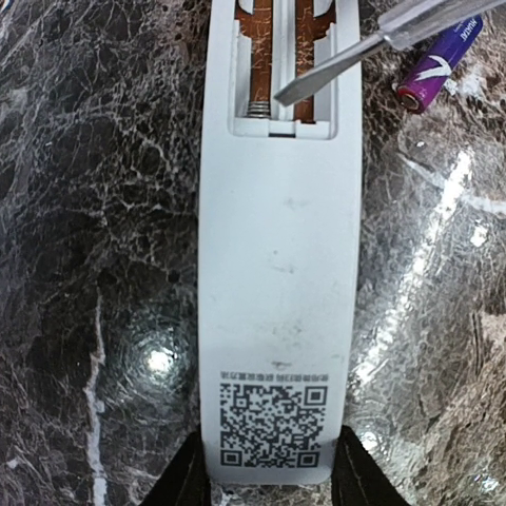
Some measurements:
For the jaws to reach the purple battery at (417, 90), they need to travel 3.9 centimetres to the right, 9.3 centimetres up and 3.3 centimetres forward.
